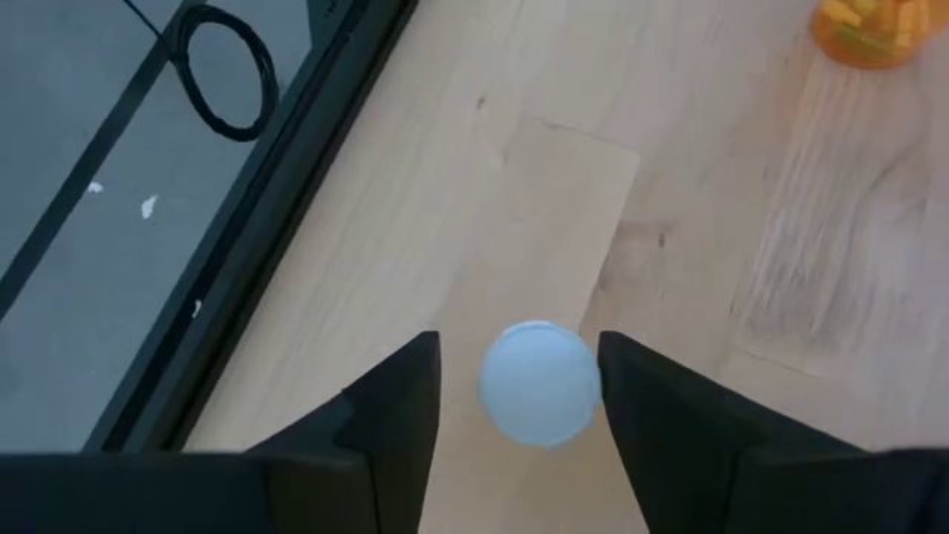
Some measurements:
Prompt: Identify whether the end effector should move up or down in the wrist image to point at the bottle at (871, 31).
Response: up

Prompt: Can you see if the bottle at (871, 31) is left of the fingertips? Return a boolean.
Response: false

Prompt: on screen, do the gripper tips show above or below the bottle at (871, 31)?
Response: below

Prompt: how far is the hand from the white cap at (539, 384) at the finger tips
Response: 0.4 in

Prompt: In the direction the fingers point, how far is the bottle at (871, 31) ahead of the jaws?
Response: 3.5 in

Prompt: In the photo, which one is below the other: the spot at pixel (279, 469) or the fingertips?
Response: the spot at pixel (279, 469)

